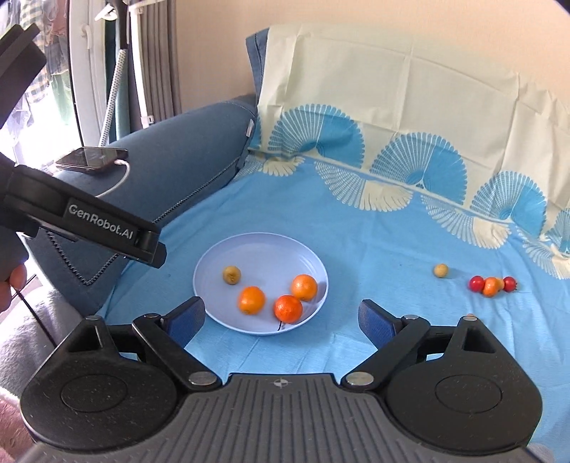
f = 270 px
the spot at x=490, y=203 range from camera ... 0.543 meters
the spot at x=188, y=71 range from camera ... 0.878 meters
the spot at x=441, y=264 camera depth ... 0.410 meters
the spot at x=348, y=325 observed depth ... 0.340 meters
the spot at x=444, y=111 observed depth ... 0.514 meters
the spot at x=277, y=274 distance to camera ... 0.401 meters
